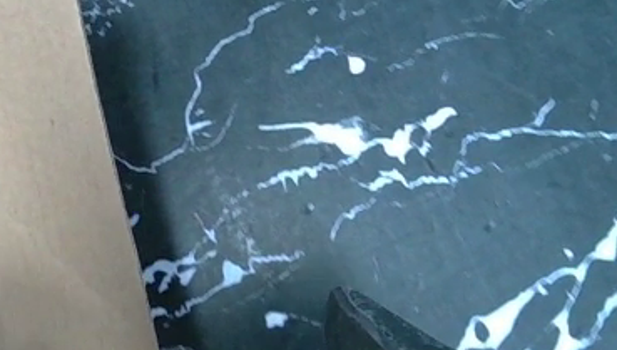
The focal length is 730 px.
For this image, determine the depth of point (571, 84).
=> I'd estimate 260 mm.
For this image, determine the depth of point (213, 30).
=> I'd estimate 257 mm.
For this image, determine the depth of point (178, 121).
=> I'd estimate 251 mm.
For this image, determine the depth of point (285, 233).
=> I'd estimate 246 mm.
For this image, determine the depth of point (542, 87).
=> I'd estimate 259 mm.
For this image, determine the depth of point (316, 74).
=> I'd estimate 256 mm.
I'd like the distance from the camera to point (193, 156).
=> Close to 249 mm.
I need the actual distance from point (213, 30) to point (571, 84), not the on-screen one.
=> Roughly 120 mm.
